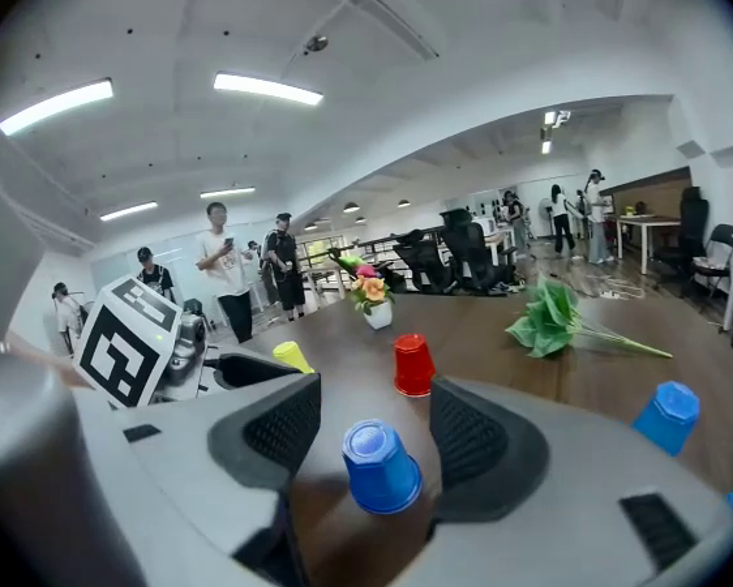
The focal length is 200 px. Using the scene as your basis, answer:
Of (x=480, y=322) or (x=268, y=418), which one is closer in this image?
(x=268, y=418)

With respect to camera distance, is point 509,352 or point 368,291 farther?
point 368,291

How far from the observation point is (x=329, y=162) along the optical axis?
345.0 cm

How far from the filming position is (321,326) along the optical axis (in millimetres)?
656

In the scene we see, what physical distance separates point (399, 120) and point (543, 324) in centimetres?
324.9

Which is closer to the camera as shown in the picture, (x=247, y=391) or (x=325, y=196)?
(x=247, y=391)

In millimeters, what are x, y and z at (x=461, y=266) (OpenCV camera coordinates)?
(945, -263, 1830)

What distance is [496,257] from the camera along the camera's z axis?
1984mm

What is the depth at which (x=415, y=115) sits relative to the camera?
6.820ft

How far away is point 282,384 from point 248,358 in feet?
0.488

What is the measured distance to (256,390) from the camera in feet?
0.225

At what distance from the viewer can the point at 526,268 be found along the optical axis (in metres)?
2.905

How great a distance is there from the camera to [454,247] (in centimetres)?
176.9

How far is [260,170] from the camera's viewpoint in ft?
13.197

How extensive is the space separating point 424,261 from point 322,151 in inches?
130.47

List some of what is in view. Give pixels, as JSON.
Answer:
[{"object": "blue cup", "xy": [380, 471]}]

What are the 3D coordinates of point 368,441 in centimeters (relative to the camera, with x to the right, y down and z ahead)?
(0.1, 12.4, 14.3)

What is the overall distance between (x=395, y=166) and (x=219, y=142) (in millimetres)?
3249
